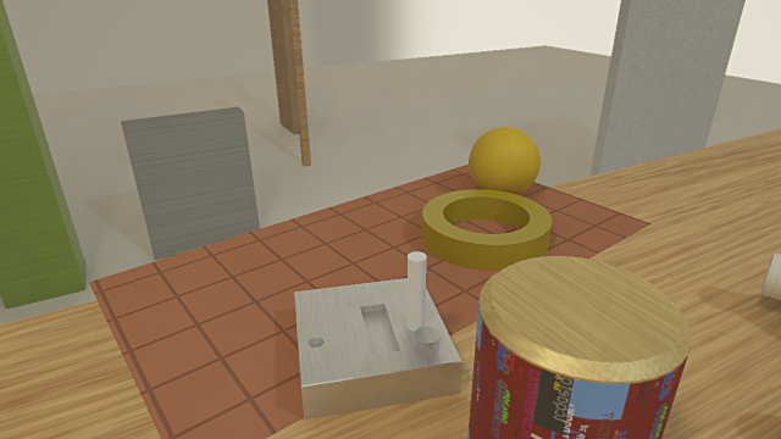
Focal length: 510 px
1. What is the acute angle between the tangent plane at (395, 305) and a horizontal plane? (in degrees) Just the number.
0
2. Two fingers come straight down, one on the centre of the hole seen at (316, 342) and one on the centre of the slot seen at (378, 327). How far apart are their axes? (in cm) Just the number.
3.9
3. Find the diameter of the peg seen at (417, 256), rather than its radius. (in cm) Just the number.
1.1
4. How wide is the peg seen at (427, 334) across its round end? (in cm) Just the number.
1.5
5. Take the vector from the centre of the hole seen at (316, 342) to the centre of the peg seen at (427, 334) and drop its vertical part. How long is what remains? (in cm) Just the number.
6.5
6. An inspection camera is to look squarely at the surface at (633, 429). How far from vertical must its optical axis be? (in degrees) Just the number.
90
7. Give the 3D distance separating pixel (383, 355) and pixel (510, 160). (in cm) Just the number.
27.6
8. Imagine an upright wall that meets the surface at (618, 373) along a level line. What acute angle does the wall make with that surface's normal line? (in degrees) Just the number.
45
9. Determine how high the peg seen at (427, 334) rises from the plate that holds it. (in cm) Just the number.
0.9
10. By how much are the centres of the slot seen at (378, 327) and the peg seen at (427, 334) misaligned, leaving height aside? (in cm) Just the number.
3.4
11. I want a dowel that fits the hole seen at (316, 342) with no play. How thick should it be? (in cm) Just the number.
0.9
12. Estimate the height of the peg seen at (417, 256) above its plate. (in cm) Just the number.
4.9
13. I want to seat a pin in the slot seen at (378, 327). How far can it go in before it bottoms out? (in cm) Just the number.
0.5
